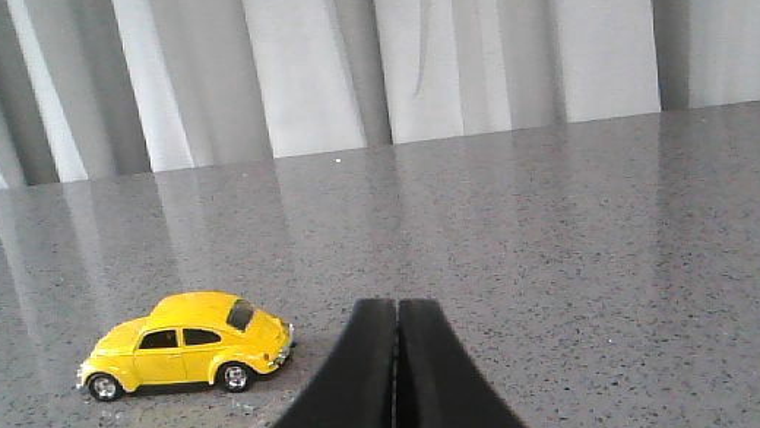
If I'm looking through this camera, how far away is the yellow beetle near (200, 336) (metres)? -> ~0.365 m.
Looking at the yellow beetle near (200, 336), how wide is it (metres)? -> ~0.046 m.
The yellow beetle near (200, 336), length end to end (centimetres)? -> ~10.2 cm.
